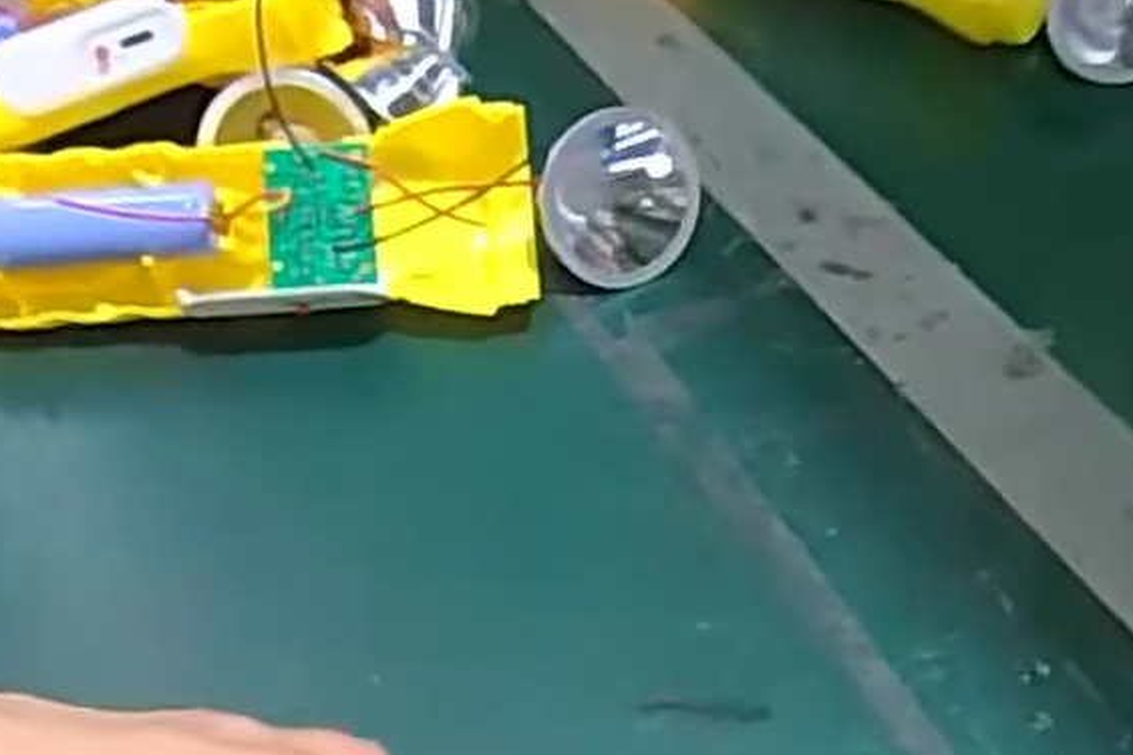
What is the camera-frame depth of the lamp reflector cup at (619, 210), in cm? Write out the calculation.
Edges: (619, 106), (619, 292)
Real size across the view ≈ 4.8 cm
Apparent size = 292 - 106 = 186 px
Focal length ≈ 1430 px
Distance from the camera = focal length * real size / apparent size = 1430 * 4.8 / 186 = 36.9 cm
